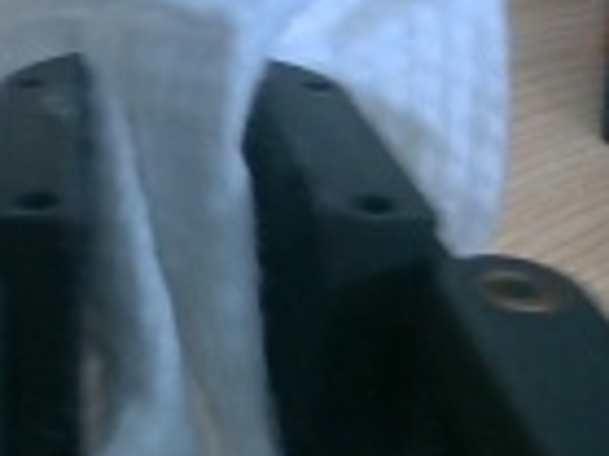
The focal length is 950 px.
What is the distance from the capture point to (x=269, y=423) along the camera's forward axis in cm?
8.8

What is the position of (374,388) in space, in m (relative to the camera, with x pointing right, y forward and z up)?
(0.005, 0.084, -0.013)

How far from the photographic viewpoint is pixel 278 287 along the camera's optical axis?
86mm

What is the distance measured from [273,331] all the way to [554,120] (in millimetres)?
129

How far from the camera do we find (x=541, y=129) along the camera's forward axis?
0.199 metres

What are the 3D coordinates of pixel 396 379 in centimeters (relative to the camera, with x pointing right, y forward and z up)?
(0.7, 8.4, -1.2)

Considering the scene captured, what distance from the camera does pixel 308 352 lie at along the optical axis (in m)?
0.081

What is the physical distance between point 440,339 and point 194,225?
24 millimetres

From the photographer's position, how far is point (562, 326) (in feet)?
0.242

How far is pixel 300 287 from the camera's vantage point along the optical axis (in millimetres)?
81

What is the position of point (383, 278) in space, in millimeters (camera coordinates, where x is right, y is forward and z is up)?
(6, 79, -4)

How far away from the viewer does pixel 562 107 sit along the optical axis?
20.4 centimetres

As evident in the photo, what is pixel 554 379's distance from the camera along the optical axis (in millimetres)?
68

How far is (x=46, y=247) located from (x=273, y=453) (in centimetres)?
2.8

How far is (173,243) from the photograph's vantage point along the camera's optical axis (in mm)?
88
